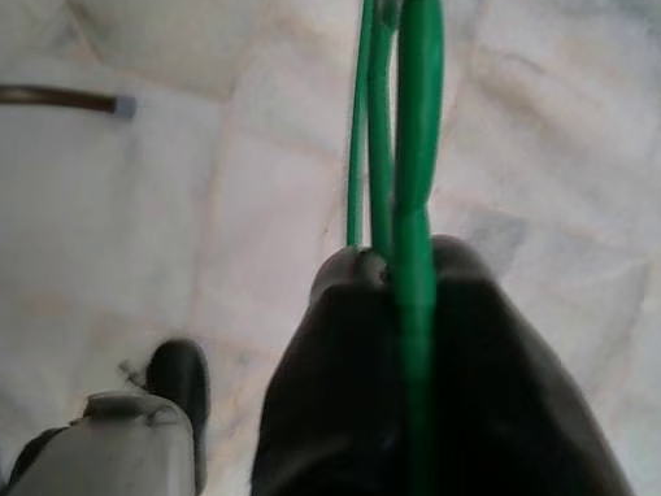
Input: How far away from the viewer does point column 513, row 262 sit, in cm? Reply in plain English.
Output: Measured from the camera, point column 513, row 262 is 69.0 centimetres away.
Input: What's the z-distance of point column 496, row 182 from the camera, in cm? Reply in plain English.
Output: Relative to the camera, point column 496, row 182 sits at a depth of 69.1 centimetres.
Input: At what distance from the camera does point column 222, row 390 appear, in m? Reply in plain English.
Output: The camera is separated from point column 222, row 390 by 0.627 metres.
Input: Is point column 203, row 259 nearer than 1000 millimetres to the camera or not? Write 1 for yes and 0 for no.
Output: 1
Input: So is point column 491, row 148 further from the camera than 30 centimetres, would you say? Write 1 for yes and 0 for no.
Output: 1
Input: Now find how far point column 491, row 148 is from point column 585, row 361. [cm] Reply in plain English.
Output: The 3D distance between point column 585, row 361 and point column 491, row 148 comes to 30.7 centimetres.
